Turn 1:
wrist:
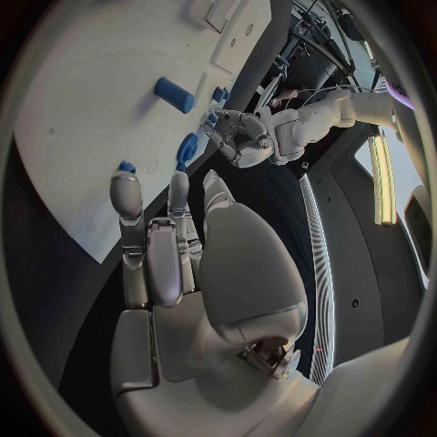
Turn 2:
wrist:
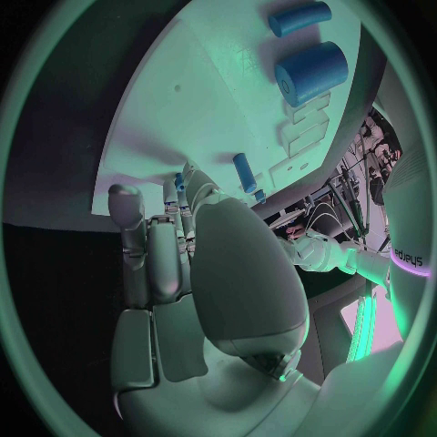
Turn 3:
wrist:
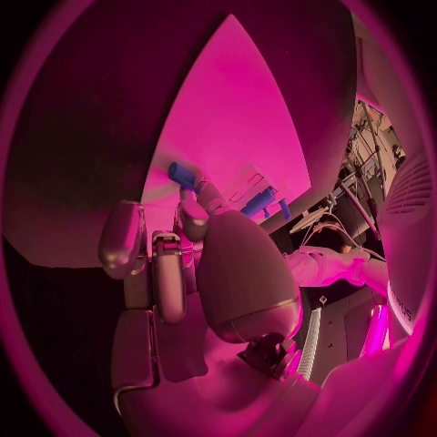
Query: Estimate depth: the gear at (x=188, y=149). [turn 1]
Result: 9.4in or so.
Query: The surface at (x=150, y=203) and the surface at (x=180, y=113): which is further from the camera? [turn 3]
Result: The surface at (x=150, y=203), by depth.
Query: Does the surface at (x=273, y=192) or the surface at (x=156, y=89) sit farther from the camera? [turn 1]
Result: The surface at (x=273, y=192) is the farther one.
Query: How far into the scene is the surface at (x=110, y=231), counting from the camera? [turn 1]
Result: I'd say 5.5in.
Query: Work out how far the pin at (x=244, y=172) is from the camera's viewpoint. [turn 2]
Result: 5.2in from the camera.
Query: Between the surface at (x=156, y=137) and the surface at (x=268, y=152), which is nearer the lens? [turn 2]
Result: It looks like the surface at (x=156, y=137) is nearer.
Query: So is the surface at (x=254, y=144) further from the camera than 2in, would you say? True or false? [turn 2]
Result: true
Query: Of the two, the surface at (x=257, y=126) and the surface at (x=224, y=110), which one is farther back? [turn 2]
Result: The surface at (x=257, y=126) is further.
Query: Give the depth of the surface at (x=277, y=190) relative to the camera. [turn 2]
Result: I'd say 13.2in.
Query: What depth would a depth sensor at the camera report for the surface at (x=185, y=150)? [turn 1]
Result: Maybe 9.5in.
